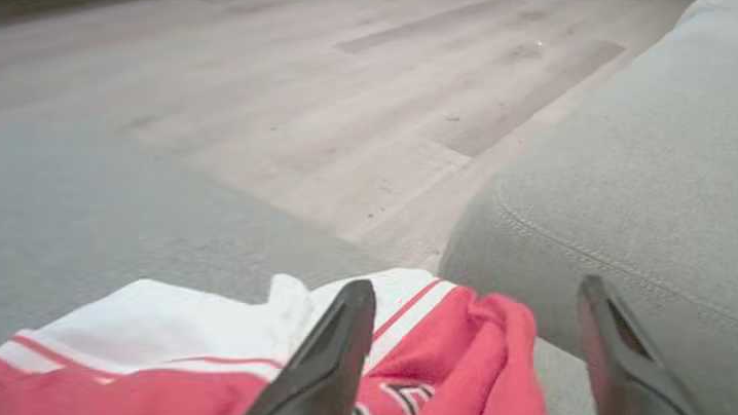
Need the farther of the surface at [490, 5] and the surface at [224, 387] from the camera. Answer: The surface at [490, 5]
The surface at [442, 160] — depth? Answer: 1170mm
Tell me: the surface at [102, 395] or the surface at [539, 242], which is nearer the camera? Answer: The surface at [102, 395]
